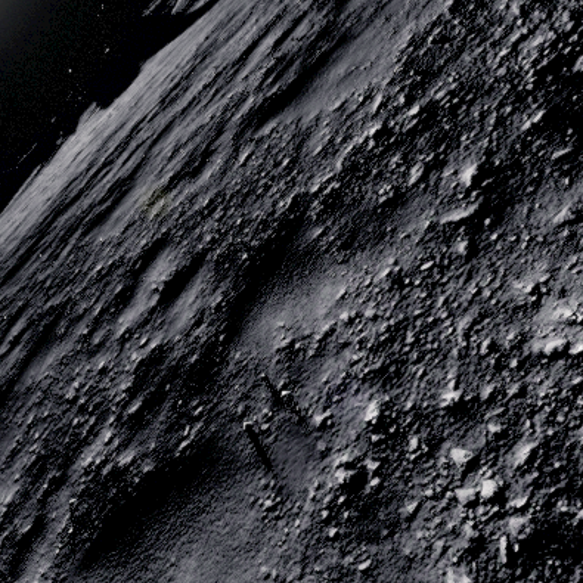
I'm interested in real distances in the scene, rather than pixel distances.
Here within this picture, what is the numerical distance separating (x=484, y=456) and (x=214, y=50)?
961 centimetres

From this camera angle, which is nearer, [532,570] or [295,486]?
[532,570]

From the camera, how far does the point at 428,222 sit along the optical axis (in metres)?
2.55

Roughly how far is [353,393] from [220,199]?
2.84 m

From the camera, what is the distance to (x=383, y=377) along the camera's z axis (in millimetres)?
2182

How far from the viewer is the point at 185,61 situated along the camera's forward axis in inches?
446

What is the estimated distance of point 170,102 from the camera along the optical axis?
9.34 meters

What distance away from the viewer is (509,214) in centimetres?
224

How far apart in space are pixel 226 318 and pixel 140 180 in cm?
473

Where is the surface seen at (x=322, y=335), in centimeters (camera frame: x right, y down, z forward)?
(15, 24, 258)

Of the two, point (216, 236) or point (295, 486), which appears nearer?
point (295, 486)

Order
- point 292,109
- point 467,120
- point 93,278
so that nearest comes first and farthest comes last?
point 467,120 < point 292,109 < point 93,278

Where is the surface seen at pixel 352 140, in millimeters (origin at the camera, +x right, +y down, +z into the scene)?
(421, -1103, 3514)

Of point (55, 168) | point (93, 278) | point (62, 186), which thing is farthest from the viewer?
point (55, 168)

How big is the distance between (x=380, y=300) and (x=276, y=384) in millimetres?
716

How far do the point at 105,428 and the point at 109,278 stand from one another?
7.80 feet

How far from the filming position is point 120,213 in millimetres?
6868

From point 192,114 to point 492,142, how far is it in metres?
5.88

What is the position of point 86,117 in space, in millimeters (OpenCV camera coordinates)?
(-15353, -13002, 33414)

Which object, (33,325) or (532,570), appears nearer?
(532,570)

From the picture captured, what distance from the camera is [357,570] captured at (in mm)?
1774

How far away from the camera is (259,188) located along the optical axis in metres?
4.11

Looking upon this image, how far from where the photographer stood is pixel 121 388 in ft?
12.3
